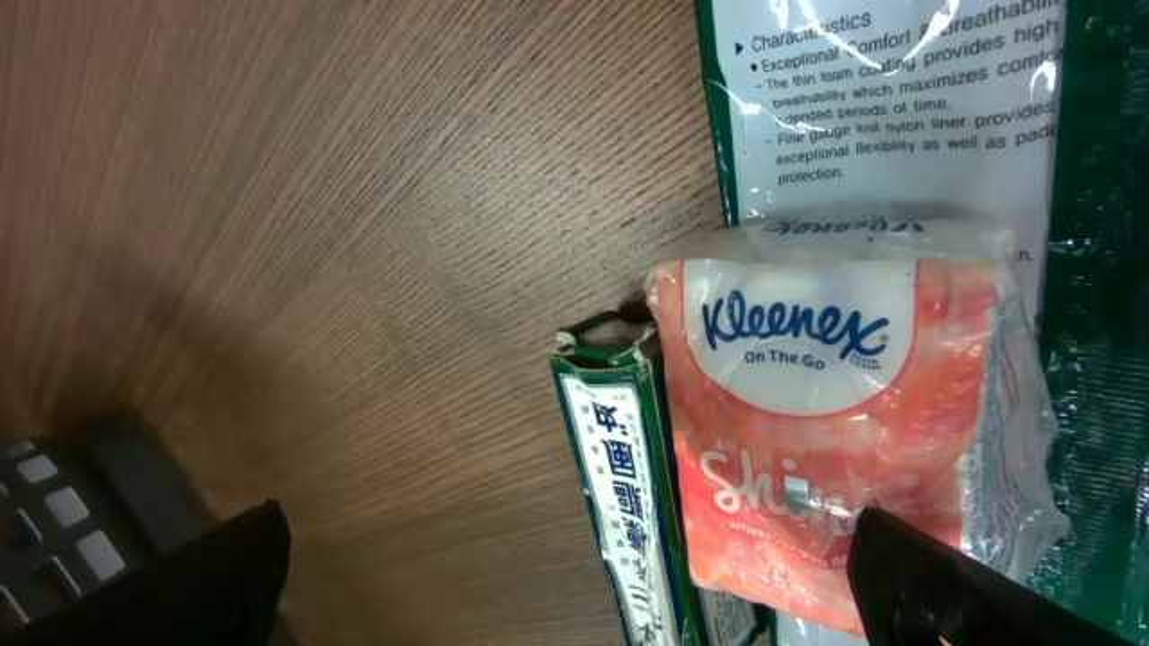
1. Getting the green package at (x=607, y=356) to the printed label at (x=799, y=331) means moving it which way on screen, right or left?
right
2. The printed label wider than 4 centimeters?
nope
